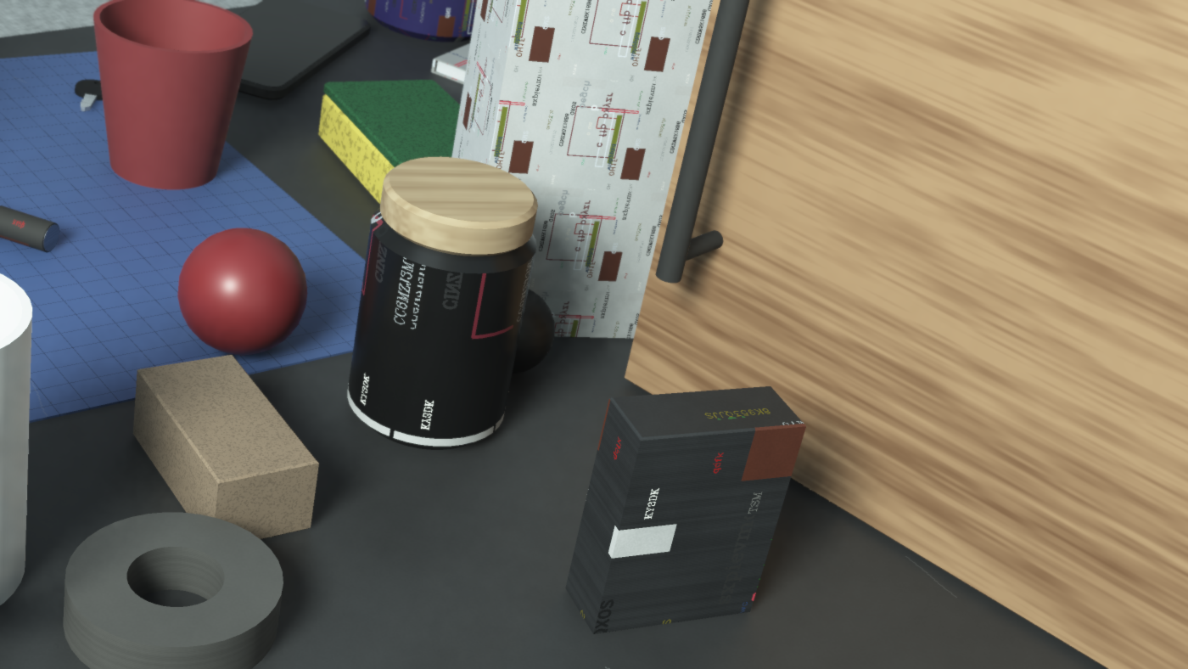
How far away from the viewer does the key @ (88, 92) sit? Tell me briefly.
=> Approximately 90.9 cm.
what is distance of the ball @ (242, 291) to the camera
Tell me briefly.
=> 67.8 cm, roughly.
Compute the depth of pixel (726, 69) in camera coordinates. Answer in a sentence.
=> It's 63.2 cm away.
Estimate how far the key @ (88, 92) lies from the ball @ (242, 291) in the physical scene. Tell me briefly.
=> Just about 29.2 cm.
Next, the distance between the box @ (682, 506) and pixel (613, 401). Tell me briefly.
=> Around 4.5 cm.
Report the depth value at pixel (624, 570). Tell me briefly.
=> Estimated at 58.3 cm.
Along the viewing direction, how far away is the box @ (682, 506)? Answer in a sentence.
=> The box @ (682, 506) sits about 57.8 cm away.
What's the spatial distance between pixel (905, 37) and pixel (1045, 551)? Tell me briefly.
=> About 20.5 cm.
